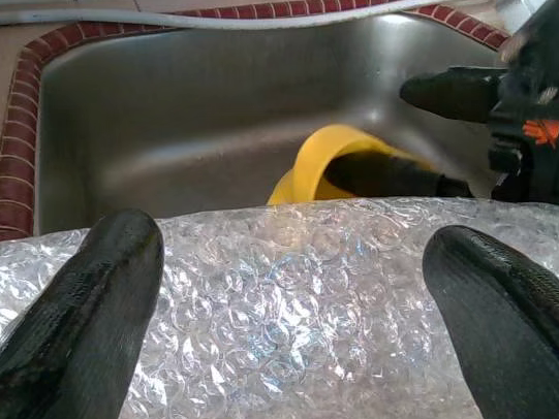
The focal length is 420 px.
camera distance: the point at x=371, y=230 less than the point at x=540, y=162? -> yes
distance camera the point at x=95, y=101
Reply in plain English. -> It's about 38.1cm away.
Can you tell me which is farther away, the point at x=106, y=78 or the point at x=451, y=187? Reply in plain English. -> My answer is the point at x=106, y=78.
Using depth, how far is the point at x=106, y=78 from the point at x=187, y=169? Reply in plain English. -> ~12.6cm
